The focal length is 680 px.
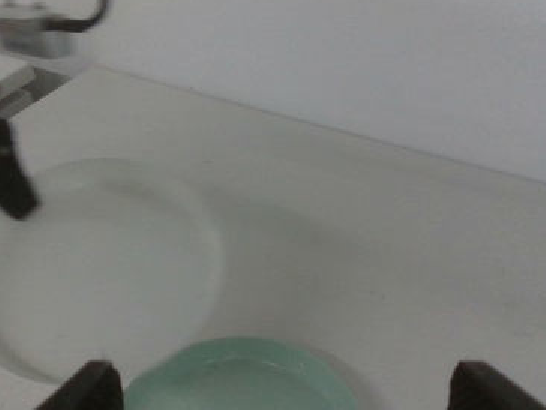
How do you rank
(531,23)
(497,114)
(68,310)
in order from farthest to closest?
(497,114), (531,23), (68,310)

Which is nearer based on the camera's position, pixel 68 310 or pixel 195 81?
pixel 68 310

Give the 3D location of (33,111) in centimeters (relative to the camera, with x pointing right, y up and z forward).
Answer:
(-30.5, 11.8, 86.1)

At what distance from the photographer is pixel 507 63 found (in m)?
0.64

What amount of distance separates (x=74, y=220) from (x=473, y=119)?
0.40 m

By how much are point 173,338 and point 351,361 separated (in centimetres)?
14.4

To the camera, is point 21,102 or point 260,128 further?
point 21,102

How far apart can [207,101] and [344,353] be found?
0.42 metres

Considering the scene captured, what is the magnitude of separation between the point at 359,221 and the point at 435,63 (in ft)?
0.57

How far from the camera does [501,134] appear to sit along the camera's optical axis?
2.250 ft

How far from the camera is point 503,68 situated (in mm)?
644

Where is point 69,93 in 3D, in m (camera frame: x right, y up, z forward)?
(-0.268, 0.146, 0.891)

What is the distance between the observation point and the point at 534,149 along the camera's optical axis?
26.58 inches

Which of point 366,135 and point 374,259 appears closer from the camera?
point 374,259

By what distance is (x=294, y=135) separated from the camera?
2.562 ft

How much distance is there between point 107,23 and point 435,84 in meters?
0.46

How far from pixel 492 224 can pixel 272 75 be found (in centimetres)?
31.2

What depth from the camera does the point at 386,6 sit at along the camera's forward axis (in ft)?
2.20

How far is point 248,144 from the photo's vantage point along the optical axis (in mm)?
770

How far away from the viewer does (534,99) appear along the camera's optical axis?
646 millimetres

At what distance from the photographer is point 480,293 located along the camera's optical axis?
0.58 m

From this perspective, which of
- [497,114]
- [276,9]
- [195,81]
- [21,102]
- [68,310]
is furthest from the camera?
[21,102]

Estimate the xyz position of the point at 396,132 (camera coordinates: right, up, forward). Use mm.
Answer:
(136, 79, 754)
